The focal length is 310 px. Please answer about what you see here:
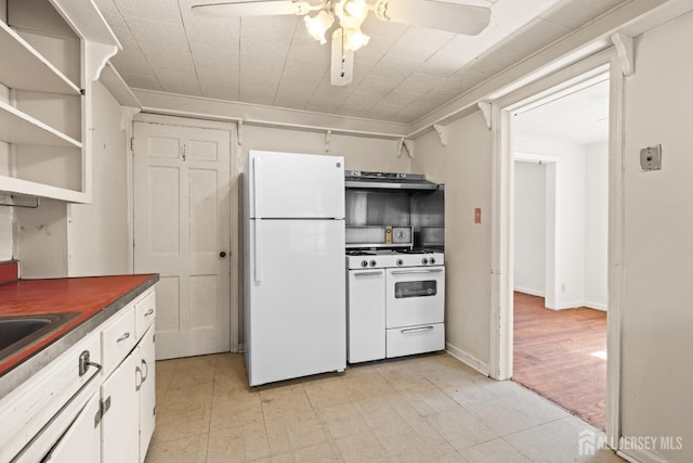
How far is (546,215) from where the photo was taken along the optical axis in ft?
15.0

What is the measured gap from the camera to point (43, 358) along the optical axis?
0.72m

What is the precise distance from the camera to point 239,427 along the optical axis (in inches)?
73.5

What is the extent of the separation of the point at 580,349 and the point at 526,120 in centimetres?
244

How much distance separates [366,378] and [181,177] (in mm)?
2368

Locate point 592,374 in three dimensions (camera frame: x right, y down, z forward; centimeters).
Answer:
(196, 114, 250)

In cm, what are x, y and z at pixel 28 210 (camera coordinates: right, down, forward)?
(-165, -11, 163)

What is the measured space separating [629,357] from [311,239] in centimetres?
200

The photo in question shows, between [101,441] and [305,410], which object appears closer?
[101,441]

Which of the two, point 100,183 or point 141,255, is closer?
point 100,183

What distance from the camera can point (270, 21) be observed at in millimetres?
1735

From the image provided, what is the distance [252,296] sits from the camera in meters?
2.26

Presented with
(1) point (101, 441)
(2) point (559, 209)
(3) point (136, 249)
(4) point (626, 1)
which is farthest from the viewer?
(2) point (559, 209)

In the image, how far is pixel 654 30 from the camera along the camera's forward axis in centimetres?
150

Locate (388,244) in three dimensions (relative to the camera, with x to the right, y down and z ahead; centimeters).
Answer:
(45, 14, 338)

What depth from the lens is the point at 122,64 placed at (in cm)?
223

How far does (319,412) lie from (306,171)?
1666 millimetres

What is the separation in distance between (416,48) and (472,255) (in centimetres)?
167

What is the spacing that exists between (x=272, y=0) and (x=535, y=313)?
4.58 metres

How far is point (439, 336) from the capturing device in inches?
115

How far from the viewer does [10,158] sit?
5.00ft

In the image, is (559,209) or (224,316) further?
(559,209)

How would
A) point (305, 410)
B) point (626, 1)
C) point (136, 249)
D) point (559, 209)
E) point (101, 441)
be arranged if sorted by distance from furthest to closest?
1. point (559, 209)
2. point (136, 249)
3. point (305, 410)
4. point (626, 1)
5. point (101, 441)
